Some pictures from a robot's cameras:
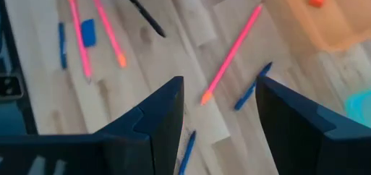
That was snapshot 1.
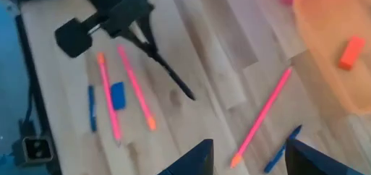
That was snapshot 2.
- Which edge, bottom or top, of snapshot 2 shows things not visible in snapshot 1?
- Top
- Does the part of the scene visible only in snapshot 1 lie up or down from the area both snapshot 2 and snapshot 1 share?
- Down
